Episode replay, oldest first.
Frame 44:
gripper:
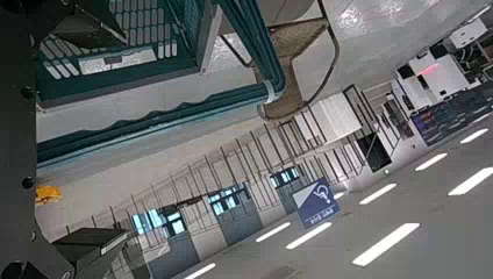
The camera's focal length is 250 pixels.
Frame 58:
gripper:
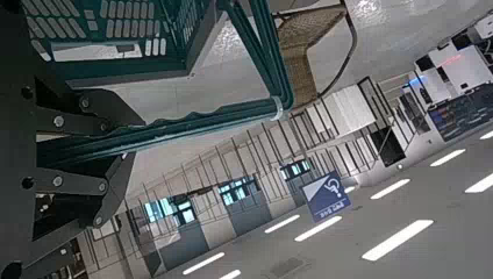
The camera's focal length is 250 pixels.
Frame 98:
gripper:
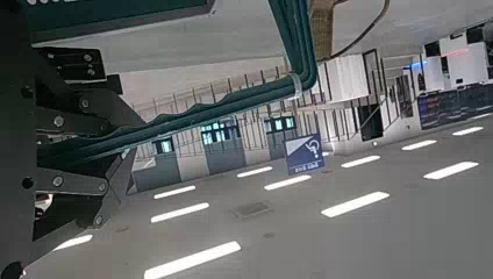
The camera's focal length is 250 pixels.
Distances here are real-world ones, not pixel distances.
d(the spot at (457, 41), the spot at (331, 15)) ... 5.1 m
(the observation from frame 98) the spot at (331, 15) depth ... 1.7 m
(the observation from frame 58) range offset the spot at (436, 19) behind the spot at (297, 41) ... 1.9 m
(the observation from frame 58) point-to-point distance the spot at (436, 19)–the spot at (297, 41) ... 3.1 m
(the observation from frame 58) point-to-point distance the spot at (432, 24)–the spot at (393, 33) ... 0.8 m
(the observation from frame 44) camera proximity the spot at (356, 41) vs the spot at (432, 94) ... the spot at (356, 41)
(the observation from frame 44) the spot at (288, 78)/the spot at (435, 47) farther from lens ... the spot at (435, 47)
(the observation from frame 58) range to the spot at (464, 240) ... 2.9 m
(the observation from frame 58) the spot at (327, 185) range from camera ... 3.8 m
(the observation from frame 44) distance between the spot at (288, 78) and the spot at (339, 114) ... 3.5 m
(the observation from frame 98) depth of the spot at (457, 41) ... 5.0 m
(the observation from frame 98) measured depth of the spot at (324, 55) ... 1.8 m
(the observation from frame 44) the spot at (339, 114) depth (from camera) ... 4.9 m
